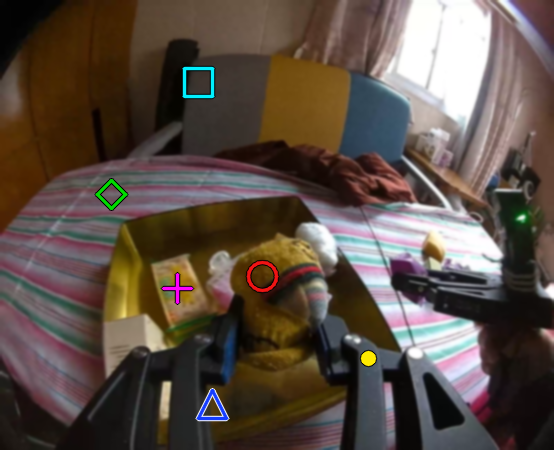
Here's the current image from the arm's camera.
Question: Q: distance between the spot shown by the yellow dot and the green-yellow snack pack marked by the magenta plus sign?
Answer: 8.5 inches

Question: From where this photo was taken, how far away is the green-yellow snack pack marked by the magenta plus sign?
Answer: 8.7 inches

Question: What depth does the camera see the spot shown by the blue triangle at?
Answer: 6.2 inches

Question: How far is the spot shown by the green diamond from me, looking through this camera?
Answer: 14.3 inches

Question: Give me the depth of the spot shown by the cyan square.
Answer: 28.5 inches

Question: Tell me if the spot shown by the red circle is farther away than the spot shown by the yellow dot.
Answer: yes

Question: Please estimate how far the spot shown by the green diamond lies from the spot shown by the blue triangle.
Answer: 18.0 inches

